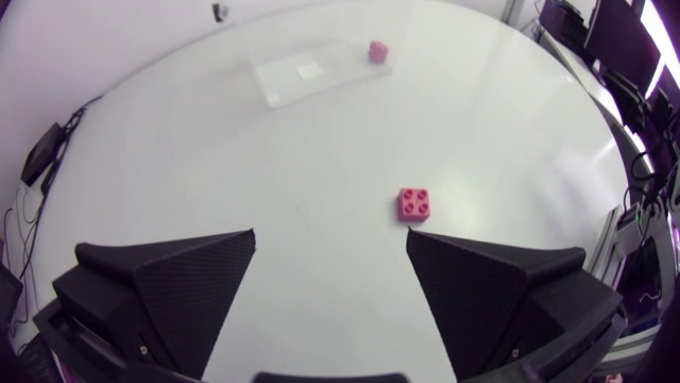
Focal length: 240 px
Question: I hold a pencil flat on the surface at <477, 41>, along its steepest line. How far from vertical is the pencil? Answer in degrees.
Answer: 90

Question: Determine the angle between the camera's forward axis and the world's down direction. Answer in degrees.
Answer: 27

